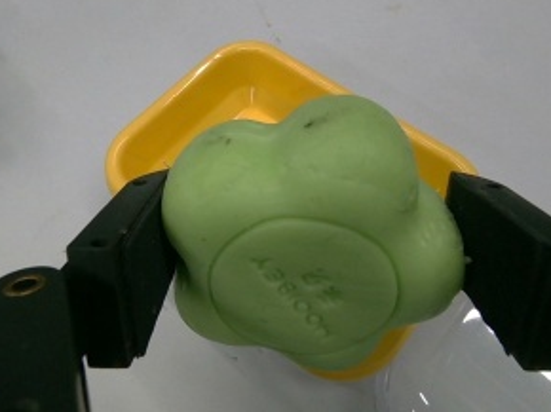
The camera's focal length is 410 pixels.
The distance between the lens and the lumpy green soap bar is 7.1 cm.
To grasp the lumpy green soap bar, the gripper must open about 5.7 cm.
